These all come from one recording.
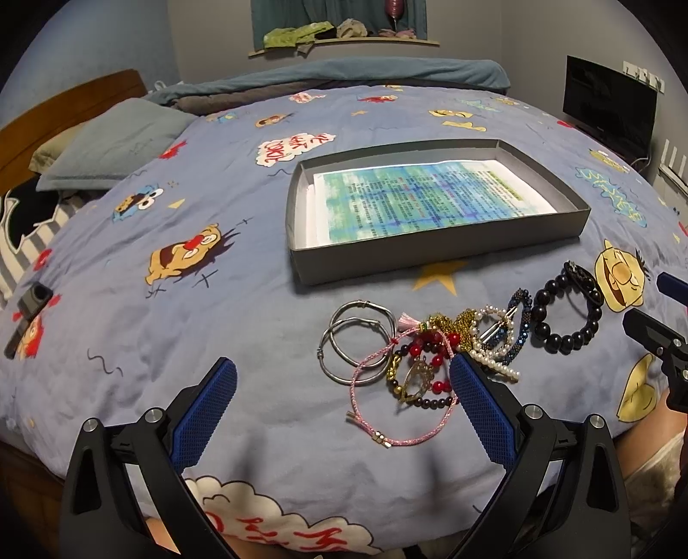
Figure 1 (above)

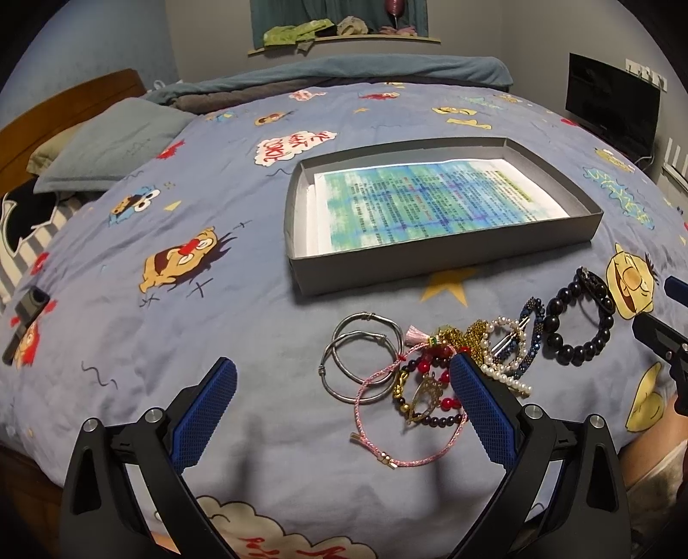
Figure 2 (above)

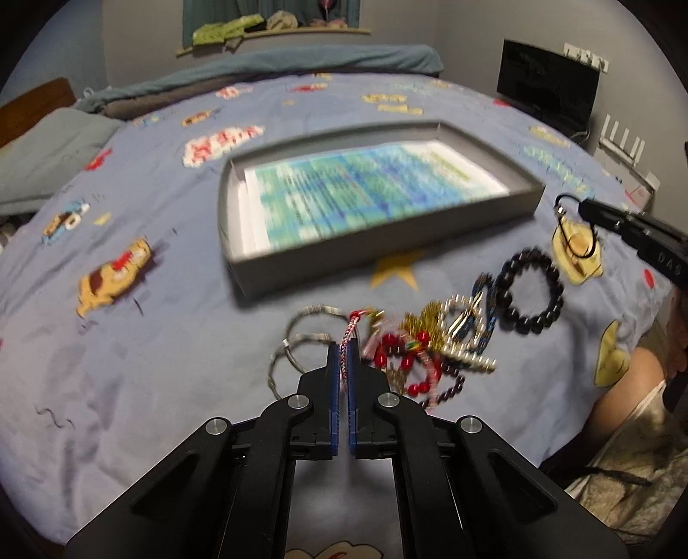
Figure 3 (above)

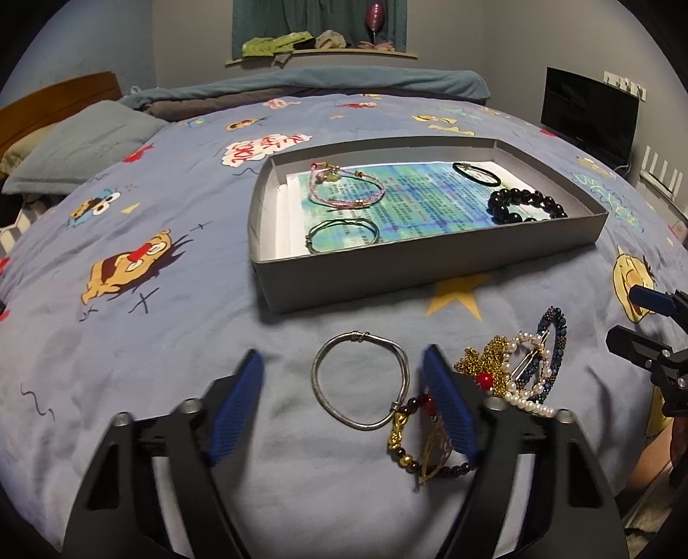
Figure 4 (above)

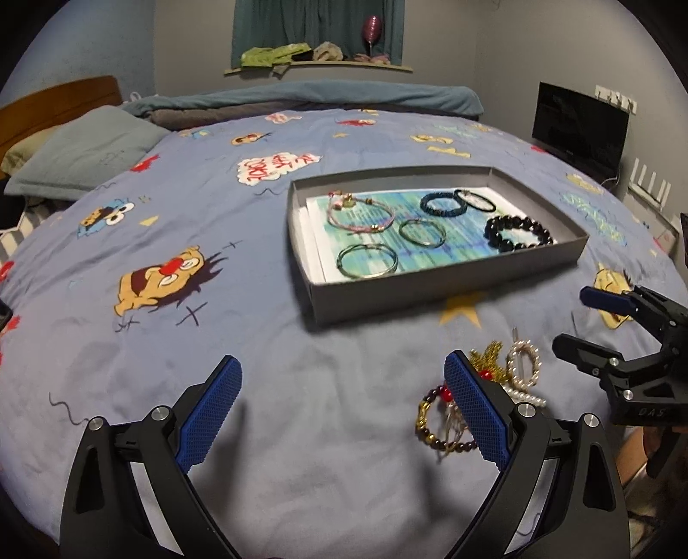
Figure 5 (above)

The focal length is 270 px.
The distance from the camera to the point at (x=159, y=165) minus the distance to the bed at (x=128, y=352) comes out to 0.325 meters.
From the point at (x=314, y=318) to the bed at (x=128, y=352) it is 0.141 meters.
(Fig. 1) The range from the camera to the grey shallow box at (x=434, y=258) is 0.199 meters.
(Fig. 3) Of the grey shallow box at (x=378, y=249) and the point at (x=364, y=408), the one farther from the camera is the grey shallow box at (x=378, y=249).
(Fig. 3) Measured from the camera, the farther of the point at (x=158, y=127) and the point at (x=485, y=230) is the point at (x=158, y=127).
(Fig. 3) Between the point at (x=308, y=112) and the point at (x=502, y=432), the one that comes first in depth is the point at (x=502, y=432).
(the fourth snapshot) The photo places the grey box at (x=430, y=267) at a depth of 0.139 meters.
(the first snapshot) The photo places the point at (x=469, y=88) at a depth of 0.908 meters.
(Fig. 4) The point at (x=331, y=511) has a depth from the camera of 0.083 meters.
